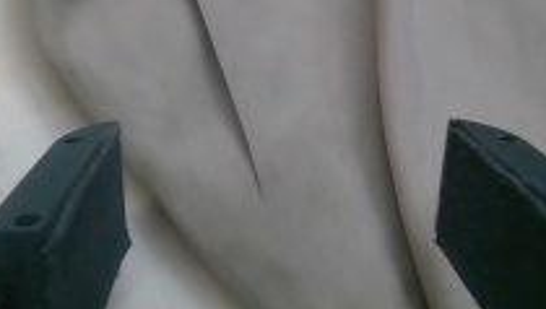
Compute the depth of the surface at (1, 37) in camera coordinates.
Approximately 5.3 inches

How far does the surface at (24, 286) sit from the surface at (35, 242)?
Approximately 0.2 inches

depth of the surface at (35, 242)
Approximately 2.5 inches

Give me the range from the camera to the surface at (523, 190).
Approximately 3.1 inches

